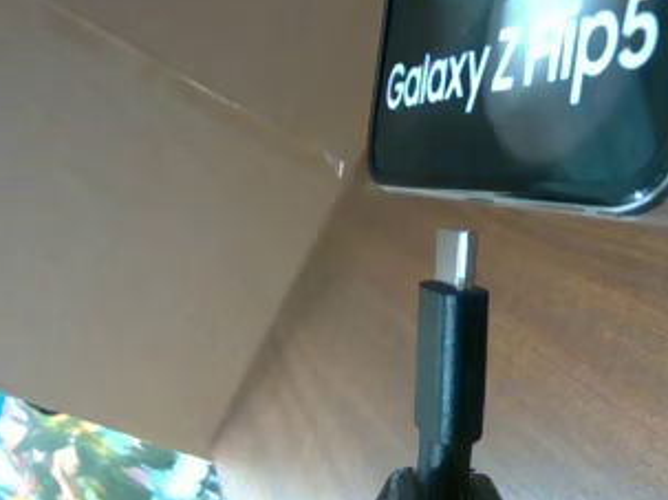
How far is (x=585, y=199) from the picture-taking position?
0.213 feet

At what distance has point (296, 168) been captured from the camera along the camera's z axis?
884 mm

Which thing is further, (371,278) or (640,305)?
(371,278)

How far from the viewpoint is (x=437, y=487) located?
3.24 inches

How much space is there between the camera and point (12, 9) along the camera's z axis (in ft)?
2.553

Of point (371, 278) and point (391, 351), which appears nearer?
point (391, 351)

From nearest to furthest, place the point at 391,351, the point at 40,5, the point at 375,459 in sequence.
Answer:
the point at 375,459
the point at 391,351
the point at 40,5

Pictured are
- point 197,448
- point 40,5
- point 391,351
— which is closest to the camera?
point 391,351

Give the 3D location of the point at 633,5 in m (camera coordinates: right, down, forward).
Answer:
(0.027, -0.022, 0.061)

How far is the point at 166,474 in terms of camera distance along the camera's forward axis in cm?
273.9

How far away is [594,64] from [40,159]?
2.702 feet

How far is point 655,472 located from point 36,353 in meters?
0.722

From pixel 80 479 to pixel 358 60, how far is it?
2.266 m

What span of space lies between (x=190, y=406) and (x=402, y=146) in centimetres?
86.1

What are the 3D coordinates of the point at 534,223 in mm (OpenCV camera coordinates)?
(145, -19, 500)

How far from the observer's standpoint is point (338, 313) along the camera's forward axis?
2.455ft

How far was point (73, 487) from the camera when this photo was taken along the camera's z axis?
8.805 feet

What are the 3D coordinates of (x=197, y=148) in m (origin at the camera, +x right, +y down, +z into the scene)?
(-0.151, -0.116, 0.851)

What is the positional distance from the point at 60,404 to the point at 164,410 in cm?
11.3

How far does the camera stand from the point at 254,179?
2.867 ft

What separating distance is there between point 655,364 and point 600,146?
323mm

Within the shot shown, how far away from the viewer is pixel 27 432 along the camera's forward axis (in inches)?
102.65

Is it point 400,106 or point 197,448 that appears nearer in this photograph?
point 400,106
